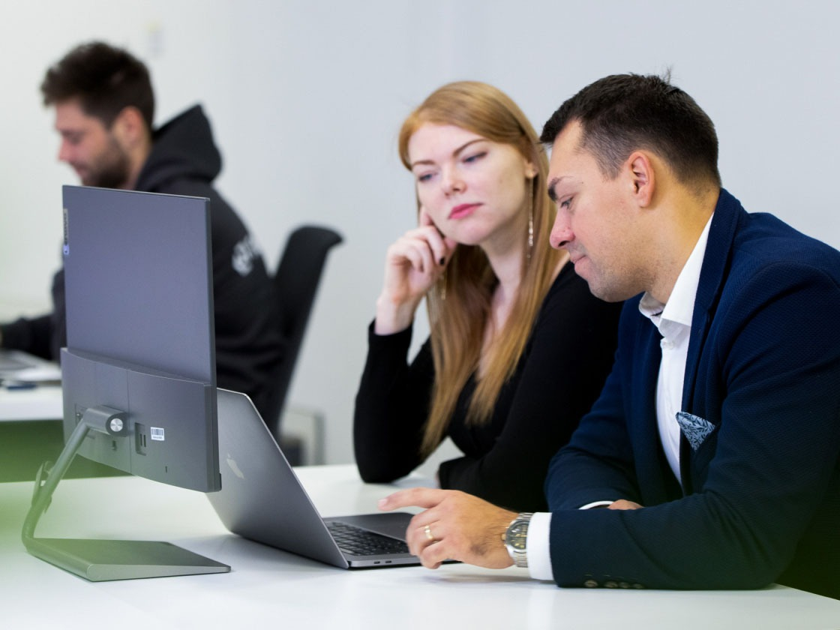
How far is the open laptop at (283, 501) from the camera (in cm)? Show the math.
Edges: (217, 415), (419, 563)
Actual span ≈ 28.8 cm
Apparent span = sqrt((419 - 217)^2 + (563 - 415)^2) = 250 px
Focal length ≈ 2510 px
Distance = focal length * actual span / apparent span = 2510 * 28.8 / 250 = 289.2 cm
